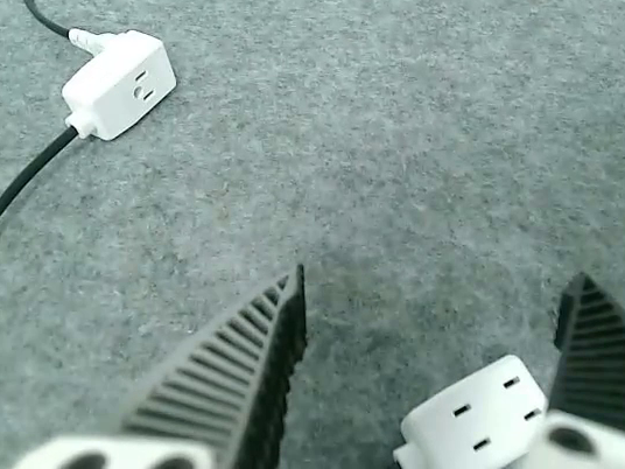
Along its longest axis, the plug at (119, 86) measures 5.8 centimeters.
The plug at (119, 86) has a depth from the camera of 24.5 centimeters.
